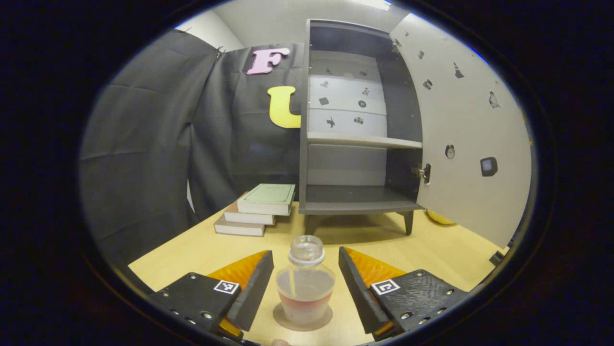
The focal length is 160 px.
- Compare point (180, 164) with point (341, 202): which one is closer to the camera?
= point (341, 202)
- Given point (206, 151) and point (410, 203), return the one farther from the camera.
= point (206, 151)
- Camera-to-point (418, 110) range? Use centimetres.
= 38.4
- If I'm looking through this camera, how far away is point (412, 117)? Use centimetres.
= 43.6
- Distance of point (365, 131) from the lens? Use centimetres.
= 68.5
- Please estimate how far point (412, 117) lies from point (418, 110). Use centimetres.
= 5.3
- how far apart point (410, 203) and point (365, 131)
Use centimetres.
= 44.2
